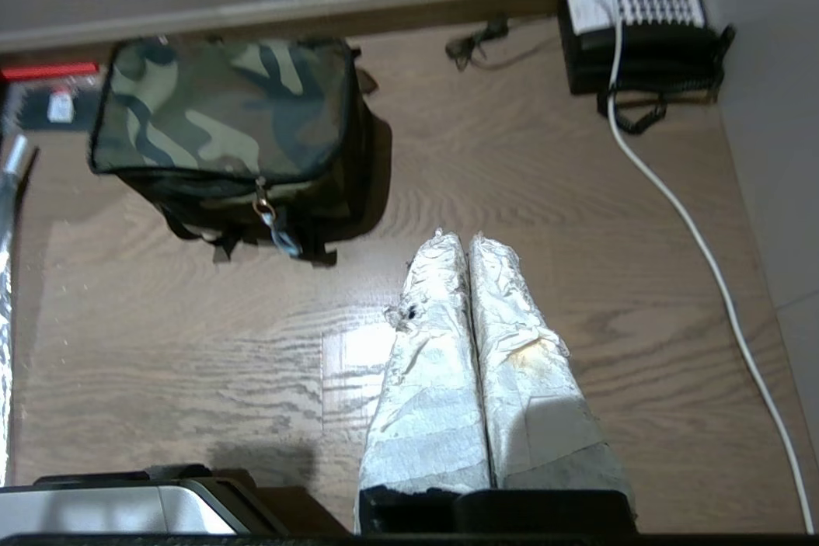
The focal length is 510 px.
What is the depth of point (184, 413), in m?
0.674
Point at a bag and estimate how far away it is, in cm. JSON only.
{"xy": [231, 133], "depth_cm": 59.1}
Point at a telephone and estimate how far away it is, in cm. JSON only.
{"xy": [673, 47], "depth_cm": 69.6}
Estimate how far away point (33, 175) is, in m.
0.805
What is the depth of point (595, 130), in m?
0.744
